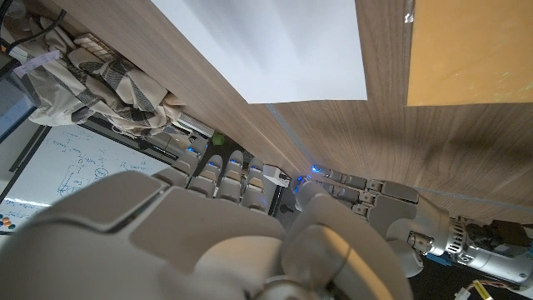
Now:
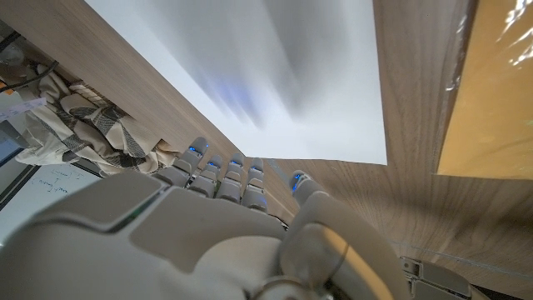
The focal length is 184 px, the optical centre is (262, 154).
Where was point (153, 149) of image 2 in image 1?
[161, 103]
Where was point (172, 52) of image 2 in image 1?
out of view
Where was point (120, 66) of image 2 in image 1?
[130, 14]
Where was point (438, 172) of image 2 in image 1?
[408, 104]
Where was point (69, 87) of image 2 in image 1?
[74, 41]
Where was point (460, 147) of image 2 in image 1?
[422, 77]
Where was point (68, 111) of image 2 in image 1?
[78, 65]
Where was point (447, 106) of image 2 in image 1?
[409, 38]
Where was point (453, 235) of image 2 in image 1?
[424, 166]
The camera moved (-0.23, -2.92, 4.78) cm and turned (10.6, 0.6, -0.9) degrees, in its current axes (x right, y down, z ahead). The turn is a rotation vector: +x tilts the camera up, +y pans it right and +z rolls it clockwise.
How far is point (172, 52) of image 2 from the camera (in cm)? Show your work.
Match in image 1: out of view, so can't triangulate
Depth ≈ 18.5 cm
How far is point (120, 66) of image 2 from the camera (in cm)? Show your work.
Match in image 1: (130, 14)
Lens distortion: small, but non-square pixels can throw off triangulation
Depth ≈ 24.1 cm
